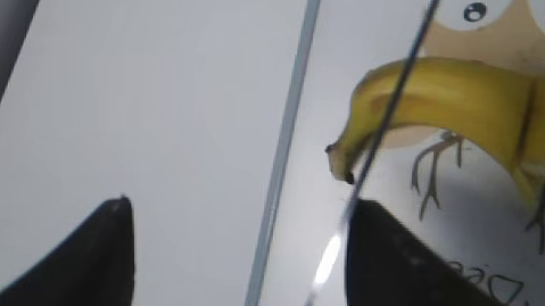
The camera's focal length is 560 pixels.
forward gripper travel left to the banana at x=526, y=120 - 5.2 in
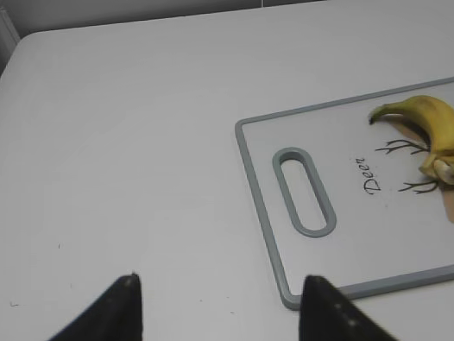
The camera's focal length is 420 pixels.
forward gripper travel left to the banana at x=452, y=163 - 10.7 in
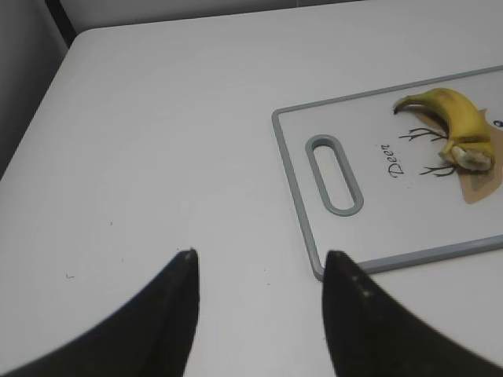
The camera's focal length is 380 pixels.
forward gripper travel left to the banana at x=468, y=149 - 10.8 in
